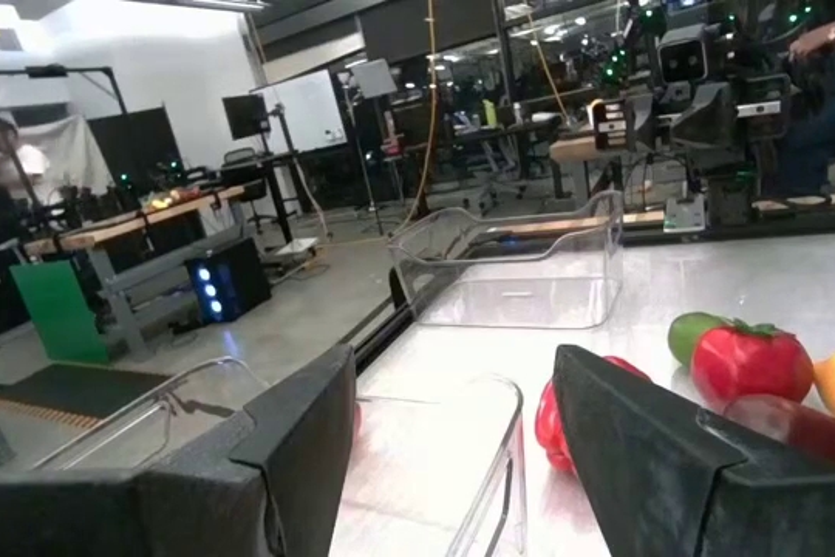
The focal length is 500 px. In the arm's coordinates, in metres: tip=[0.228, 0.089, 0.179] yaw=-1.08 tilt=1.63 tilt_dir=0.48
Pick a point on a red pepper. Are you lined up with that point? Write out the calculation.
Red pepper: at (752, 361)
Where the gripper would land if lowered straight down: below the image
Offset right in the image: about 0.185 m
Offset up in the image: about 0.191 m
Image right, in the arm's axes = (cos(yaw), sin(yaw)) = (cos(-1.08), sin(-1.08)) = (0.471, -0.882)
Image up, in the arm's axes = (-sin(yaw), cos(yaw)) = (0.882, 0.471)
Move = offset right * image right + offset up * image up = 0.185 * (0.471, -0.882) + 0.191 * (0.882, 0.471) = (0.256, -0.073) m
Target = tip + move = (0.228, 0.089) + (0.256, -0.073) = (0.484, 0.016) m
Distance to move = sqrt(0.256^2 + (-0.073)^2) = 0.266 m
Lined up (within 0.02 m)? 0.266 >= 0.02, so no
